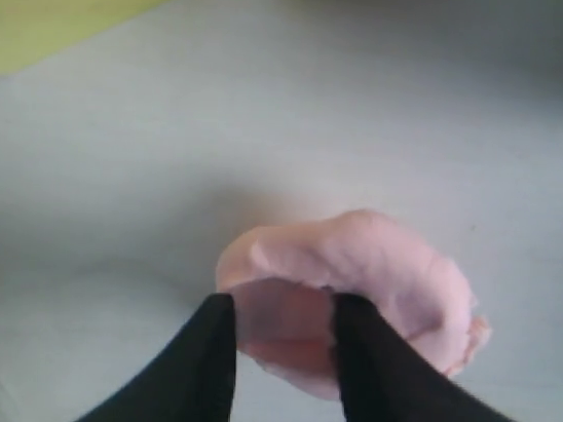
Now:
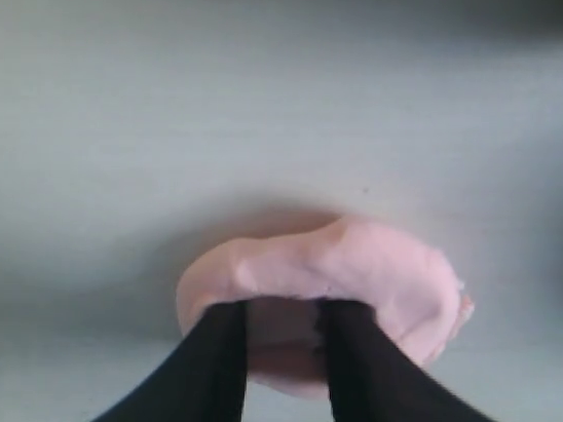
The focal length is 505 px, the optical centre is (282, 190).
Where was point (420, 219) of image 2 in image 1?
[517, 258]
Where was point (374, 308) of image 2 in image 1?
moved
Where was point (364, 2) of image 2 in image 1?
[486, 67]
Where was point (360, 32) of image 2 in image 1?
[480, 91]
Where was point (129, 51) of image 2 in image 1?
[282, 94]
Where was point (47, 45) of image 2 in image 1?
[217, 84]
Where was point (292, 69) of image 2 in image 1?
[416, 118]
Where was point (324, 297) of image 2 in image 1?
moved
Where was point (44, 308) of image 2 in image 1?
[174, 301]
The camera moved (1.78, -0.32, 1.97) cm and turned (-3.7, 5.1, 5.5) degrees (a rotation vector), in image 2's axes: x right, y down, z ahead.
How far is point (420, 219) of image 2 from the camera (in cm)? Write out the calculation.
In image 1: (517, 258)
Lens distortion: small
With the camera's turn undone = (517, 258) rotated by (3.7, -5.1, -5.5) degrees = (467, 203)
Shift in x = 467 - 420 = 47 px
Pixels from centre = 467 - 282 = 185 px
Depth = (focal length × move right - pixels from centre × move ahead) / shift = (505 × 1.78 - 185 × 1.97) / 47 = (898.9 - 364.45) / 47 = 534.45 / 47 = 11.4 cm
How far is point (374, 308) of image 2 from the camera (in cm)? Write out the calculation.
In image 1: it moved, so can't triangulate
Depth ≈ 11.0 cm
